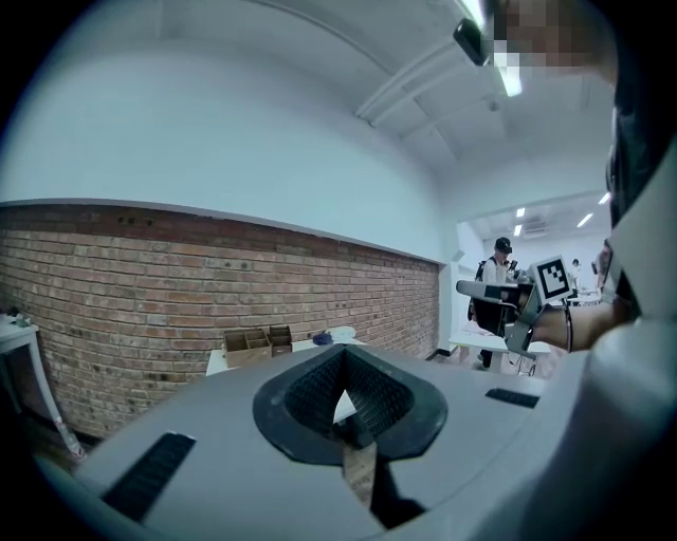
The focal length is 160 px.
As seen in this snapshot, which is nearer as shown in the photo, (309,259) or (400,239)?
(309,259)

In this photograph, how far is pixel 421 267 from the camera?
1.871m

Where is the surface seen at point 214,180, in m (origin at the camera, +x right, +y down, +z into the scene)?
(-0.584, -0.417, 0.571)

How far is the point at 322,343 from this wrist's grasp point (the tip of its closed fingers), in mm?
823

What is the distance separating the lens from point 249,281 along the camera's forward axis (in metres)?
0.774

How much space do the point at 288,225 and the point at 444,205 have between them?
2.515 metres

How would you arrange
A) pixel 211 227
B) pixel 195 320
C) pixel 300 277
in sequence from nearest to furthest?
pixel 195 320 < pixel 211 227 < pixel 300 277

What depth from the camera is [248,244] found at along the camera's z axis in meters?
0.783

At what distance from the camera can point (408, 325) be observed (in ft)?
5.266

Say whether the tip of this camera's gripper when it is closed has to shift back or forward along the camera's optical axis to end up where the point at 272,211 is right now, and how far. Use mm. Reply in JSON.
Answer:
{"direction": "forward", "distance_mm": 630}

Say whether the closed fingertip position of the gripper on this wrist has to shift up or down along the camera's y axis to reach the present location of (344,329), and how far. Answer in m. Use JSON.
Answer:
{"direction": "down", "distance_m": 0.330}

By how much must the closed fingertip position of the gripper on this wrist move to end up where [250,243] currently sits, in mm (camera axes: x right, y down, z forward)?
(-491, -193, 680)

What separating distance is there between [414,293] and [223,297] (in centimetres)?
176.0

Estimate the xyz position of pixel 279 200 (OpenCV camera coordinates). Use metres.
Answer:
(-0.312, -0.362, 0.766)

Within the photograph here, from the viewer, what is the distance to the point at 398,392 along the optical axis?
0.061 m

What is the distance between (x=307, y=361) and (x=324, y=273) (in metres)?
0.969

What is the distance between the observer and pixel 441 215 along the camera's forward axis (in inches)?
86.97

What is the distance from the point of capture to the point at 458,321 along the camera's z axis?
6.933 ft

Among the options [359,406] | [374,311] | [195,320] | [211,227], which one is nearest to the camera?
[359,406]

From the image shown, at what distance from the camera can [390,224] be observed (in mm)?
1319

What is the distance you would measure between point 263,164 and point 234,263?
0.553 meters

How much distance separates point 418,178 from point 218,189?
2.209 metres

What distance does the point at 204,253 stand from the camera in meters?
0.649

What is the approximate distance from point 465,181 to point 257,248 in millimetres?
2964

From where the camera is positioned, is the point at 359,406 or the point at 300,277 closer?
the point at 359,406

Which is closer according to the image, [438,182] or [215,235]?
[215,235]

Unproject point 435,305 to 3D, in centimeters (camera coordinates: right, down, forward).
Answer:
(137.6, 52.9, 206.3)
